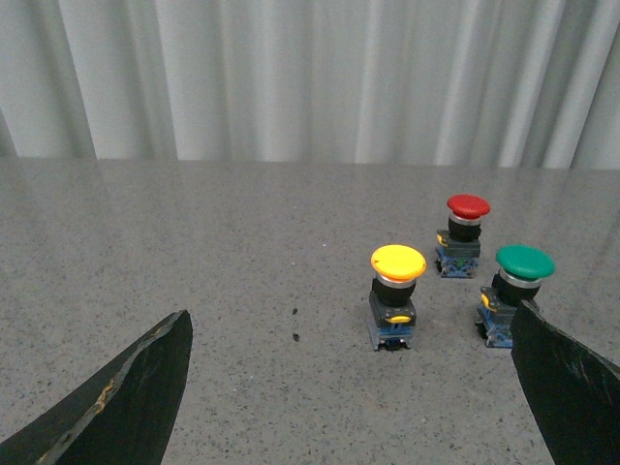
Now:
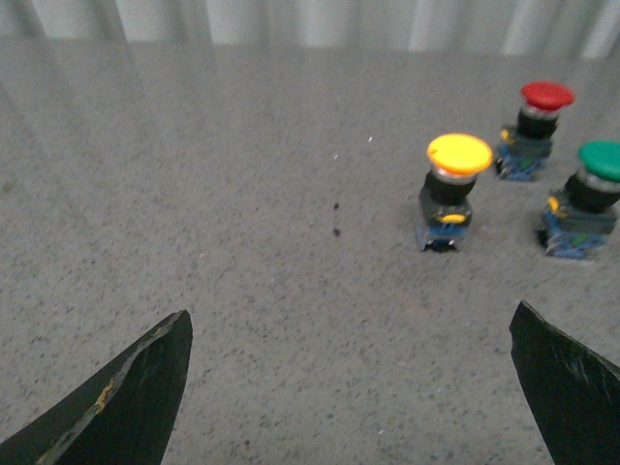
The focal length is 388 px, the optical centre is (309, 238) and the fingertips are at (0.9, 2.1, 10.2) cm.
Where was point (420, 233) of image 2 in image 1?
[373, 334]
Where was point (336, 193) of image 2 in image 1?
[294, 298]
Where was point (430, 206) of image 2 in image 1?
[378, 309]
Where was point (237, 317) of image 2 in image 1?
[199, 432]
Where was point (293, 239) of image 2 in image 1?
[254, 347]
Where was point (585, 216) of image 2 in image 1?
[512, 310]
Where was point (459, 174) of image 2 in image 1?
[399, 280]
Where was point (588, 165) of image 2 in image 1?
[505, 267]
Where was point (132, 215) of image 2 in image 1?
[93, 330]
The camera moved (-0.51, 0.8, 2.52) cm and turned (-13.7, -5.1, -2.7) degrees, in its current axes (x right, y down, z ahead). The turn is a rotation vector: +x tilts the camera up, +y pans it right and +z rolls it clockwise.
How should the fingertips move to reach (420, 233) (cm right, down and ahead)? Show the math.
Match in image 1: (373, 334)
Lens distortion: small
Without the rotation = (373, 334) rotated by (13.7, 5.1, 2.7) degrees = (404, 244)
Parallax in x = 404 − 420 = -16 px
Pixels from centre = 404 − 309 = 95 px
Depth = (focal length × move right − pixels from centre × move ahead) / parallax = (388 × (-0.51) − 95 × 2.52) / (-16) = (-197.88 − 239.4) / (-16) = -437.28 / (-16) = 27.3 cm
Right of the camera = (x − centre x) × depth / focal length = (420 − 309) × 27.3 / 388 = 7.8 cm
Down from the camera = (y − centre y) × depth / focal length = (233 − 238) × 27.3 / 388 = -0.4 cm
Offset = (right, down, depth) − fingertips = (7.8, -0.4, 27.3) − (0.9, 2.1, 10.2) = (6.9, -2.5, 17.1) cm
Between the fingers? no
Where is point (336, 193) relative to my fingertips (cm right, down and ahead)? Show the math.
Match in image 1: (294, 298)
Lens distortion: small
Without the rotation = (294, 298) rotated by (13.7, 5.1, 2.7) degrees = (328, 205)
Parallax in y = 205 − 193 = 12 px
Pixels from centre = 205 − 238 = -33 px
Depth = (focal length × move down − pixels from centre × move ahead) / parallax = (388 × 0.8 − (-33) × 2.52) / 12 = (310.4 − (-83.16)) / 12 = 393.56 / 12 = 32.8 cm
Right of the camera = (x − centre x) × depth / focal length = (336 − 309) × 32.8 / 388 = 2.3 cm
Down from the camera = (y − centre y) × depth / focal length = (193 − 238) × 32.8 / 388 = -3.8 cm
Offset = (right, down, depth) − fingertips = (2.3, -3.8, 32.8) − (0.9, 2.1, 10.2) = (1.4, -5.9, 22.6) cm
Between the fingers? no
